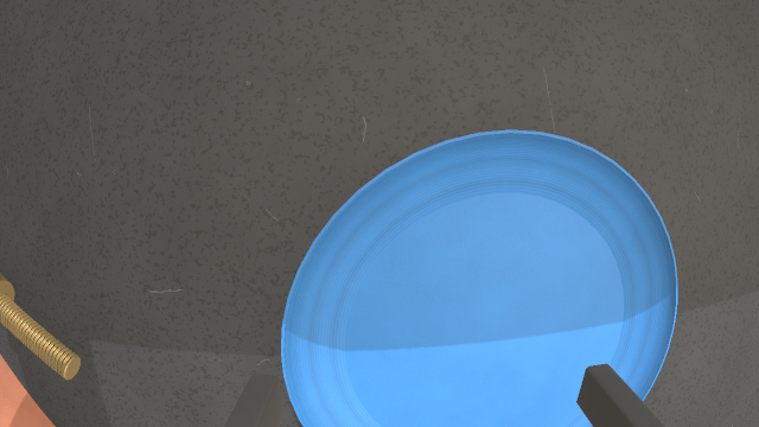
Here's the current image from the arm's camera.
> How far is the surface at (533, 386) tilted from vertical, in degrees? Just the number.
90
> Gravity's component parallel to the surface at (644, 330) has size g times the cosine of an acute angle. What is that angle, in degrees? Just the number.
64
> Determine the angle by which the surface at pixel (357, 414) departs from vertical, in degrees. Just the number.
70
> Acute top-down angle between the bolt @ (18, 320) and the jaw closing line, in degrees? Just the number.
25
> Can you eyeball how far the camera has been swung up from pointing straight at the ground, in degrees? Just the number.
8
